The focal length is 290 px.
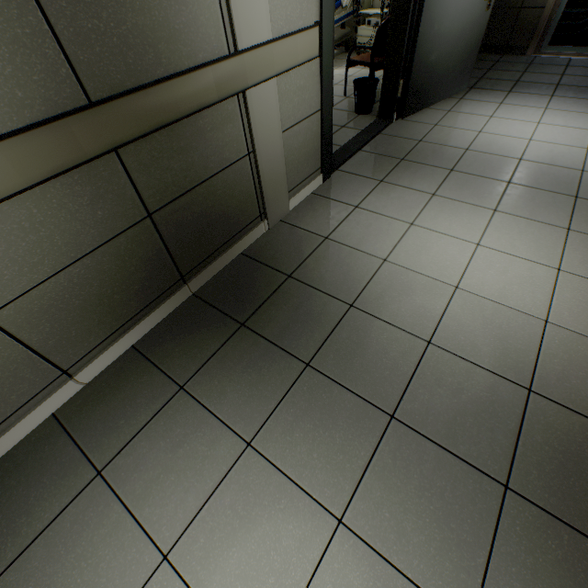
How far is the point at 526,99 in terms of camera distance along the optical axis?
12.7 feet

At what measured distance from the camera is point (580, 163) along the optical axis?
279 cm

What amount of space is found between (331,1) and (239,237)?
1718 millimetres

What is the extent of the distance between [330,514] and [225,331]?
109 centimetres

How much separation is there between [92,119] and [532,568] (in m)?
2.38

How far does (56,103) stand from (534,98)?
5.26 metres

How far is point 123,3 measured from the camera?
115cm

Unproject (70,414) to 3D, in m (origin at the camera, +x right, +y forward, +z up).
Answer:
(-1.20, 1.58, -0.65)

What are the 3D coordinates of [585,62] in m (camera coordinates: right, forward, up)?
(4.65, 4.68, 3.70)

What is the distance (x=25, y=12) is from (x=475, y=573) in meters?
2.47

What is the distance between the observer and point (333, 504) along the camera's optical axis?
1.23 m

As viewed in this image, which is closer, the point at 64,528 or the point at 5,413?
the point at 64,528

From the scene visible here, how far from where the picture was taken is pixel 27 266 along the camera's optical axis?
4.09ft

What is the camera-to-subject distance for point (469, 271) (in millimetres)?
2012

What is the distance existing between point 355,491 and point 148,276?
1554 mm

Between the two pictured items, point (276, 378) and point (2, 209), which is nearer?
point (2, 209)

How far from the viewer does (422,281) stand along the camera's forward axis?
1987 millimetres

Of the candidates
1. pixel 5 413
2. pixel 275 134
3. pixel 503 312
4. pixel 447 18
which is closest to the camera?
pixel 5 413

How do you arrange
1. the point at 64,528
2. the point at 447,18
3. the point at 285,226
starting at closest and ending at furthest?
1. the point at 64,528
2. the point at 285,226
3. the point at 447,18

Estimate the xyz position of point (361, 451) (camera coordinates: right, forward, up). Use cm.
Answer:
(31, 135, -72)

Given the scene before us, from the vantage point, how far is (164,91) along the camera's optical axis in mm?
1354

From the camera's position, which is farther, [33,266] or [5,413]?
[5,413]

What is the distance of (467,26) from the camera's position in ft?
11.4
